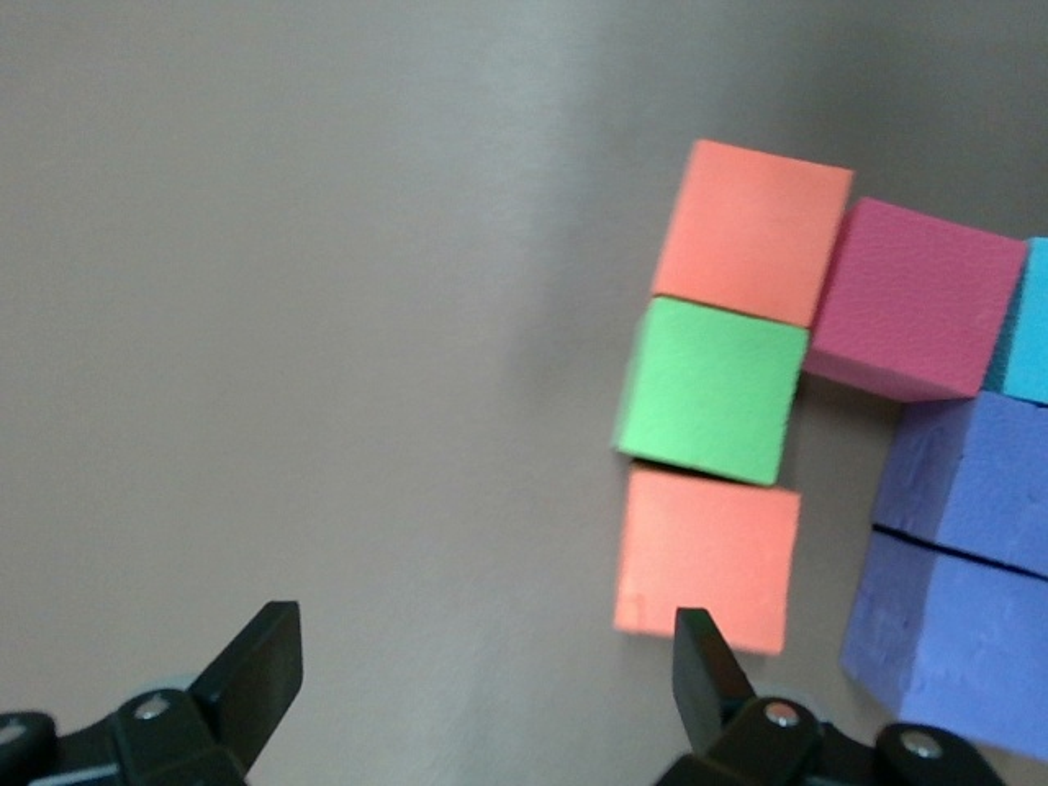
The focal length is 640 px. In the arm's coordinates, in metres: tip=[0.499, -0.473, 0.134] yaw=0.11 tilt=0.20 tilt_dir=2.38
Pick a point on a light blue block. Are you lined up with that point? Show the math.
Light blue block: pixel (1017, 375)
Spot straight below the gripper: (547, 549)
Error right in the image: about 0.179 m
Error up in the image: about 0.071 m
Image right, in the arm's axes = (cos(yaw), sin(yaw)) = (cos(0.11), sin(0.11)) = (0.994, 0.110)
Image up, in the arm's axes = (-sin(yaw), cos(yaw)) = (-0.110, 0.994)
Move = error right * image right + error up * image up = 0.179 * (0.994, 0.110) + 0.071 * (-0.110, 0.994) = (0.170, 0.090) m
Target = tip + move = (0.499, -0.473) + (0.170, 0.090) = (0.669, -0.383) m
Distance to move = sqrt(0.170^2 + 0.090^2) = 0.192 m
Lined up (within 0.02 m)? 0.192 >= 0.02, so no
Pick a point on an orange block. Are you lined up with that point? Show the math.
Orange block: pixel (755, 221)
Spot straight below the gripper: (547, 549)
Error right in the image: about 0.089 m
Error up in the image: about 0.133 m
Image right, in the arm's axes = (cos(yaw), sin(yaw)) = (cos(0.11), sin(0.11)) = (0.994, 0.110)
Image up, in the arm's axes = (-sin(yaw), cos(yaw)) = (-0.110, 0.994)
Move = error right * image right + error up * image up = 0.089 * (0.994, 0.110) + 0.133 * (-0.110, 0.994) = (0.074, 0.142) m
Target = tip + move = (0.499, -0.473) + (0.074, 0.142) = (0.573, -0.331) m
Distance to move = sqrt(0.074^2 + 0.142^2) = 0.160 m
Lined up (within 0.02 m)? 0.160 >= 0.02, so no
